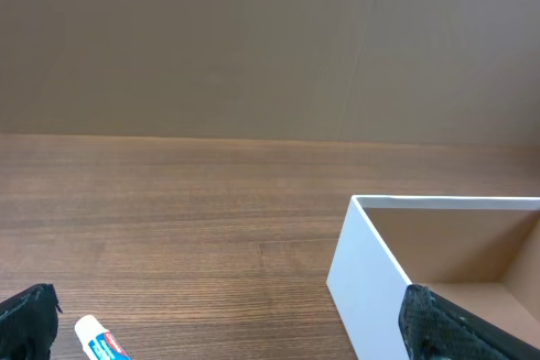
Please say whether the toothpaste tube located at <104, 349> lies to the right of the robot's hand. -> no
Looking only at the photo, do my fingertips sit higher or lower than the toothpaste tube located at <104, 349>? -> higher
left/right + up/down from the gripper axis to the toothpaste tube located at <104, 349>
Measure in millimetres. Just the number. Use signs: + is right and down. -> [-87, 144]
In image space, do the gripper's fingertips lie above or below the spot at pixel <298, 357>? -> above
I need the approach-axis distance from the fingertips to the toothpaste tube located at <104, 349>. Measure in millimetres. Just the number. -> 97
